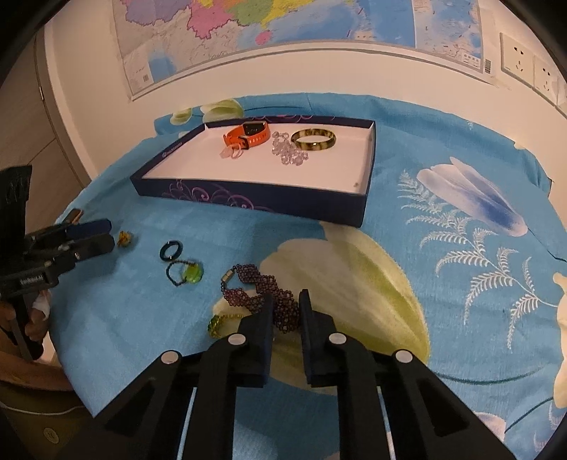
the spot at x=205, y=188 range from camera:
7.6 inches.
the spot at x=431, y=291 distance from the spot at x=240, y=116:
18.3 inches.
farther-by the spot at x=343, y=113 vs the spot at x=140, y=263:
6.1 inches.
closer to viewer the spot at x=431, y=291 vs the spot at x=240, y=116:
The spot at x=431, y=291.
